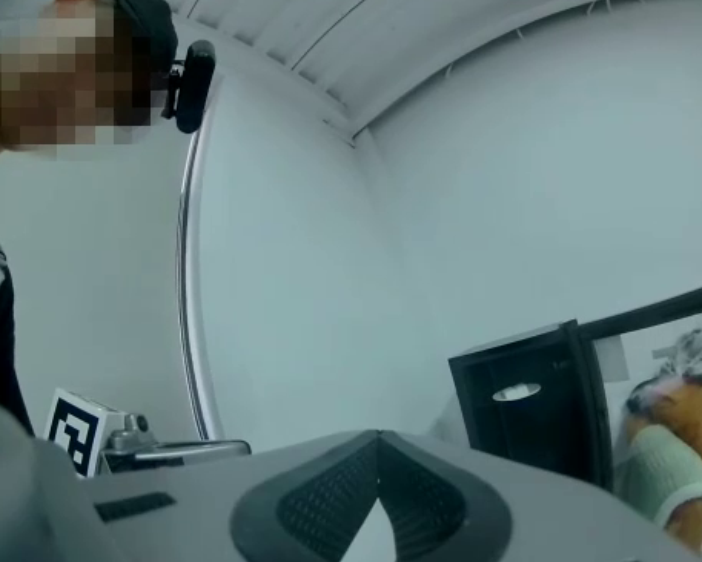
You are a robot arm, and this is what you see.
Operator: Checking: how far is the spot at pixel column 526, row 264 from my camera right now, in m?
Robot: 0.896
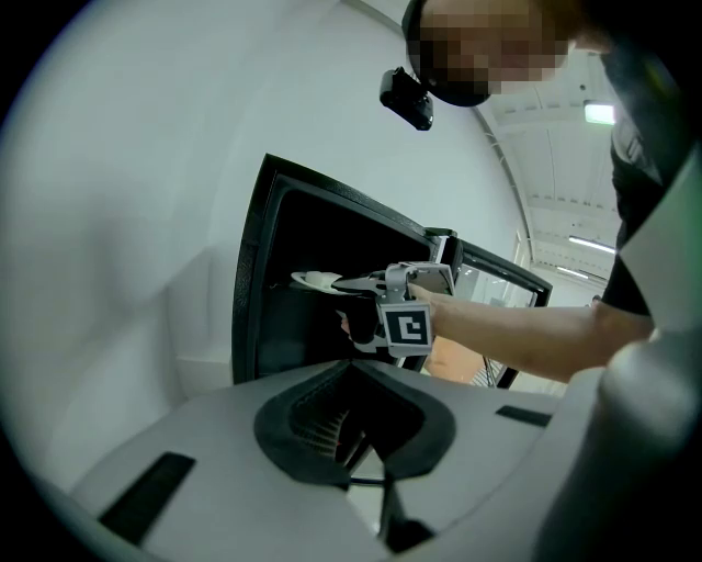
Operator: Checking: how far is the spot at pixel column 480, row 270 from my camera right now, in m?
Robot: 0.322
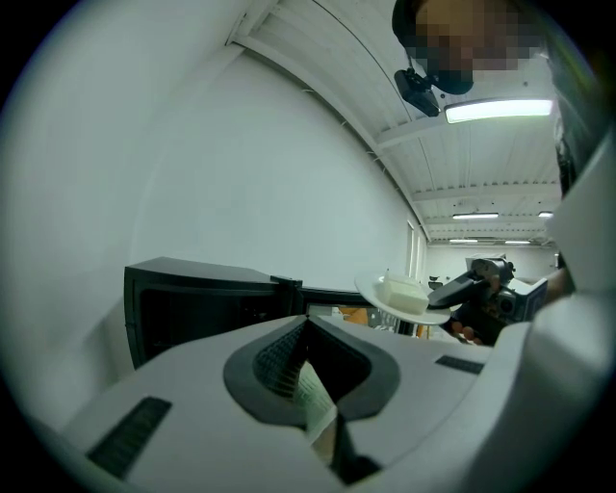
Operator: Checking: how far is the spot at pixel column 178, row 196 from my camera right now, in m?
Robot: 0.546
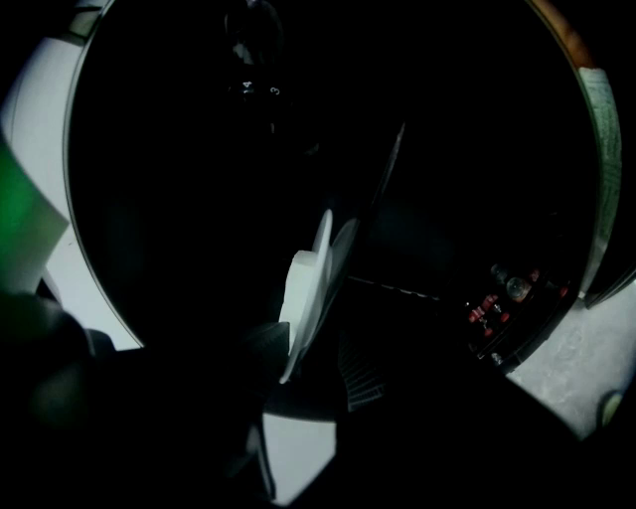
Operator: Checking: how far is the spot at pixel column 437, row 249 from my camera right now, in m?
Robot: 0.297
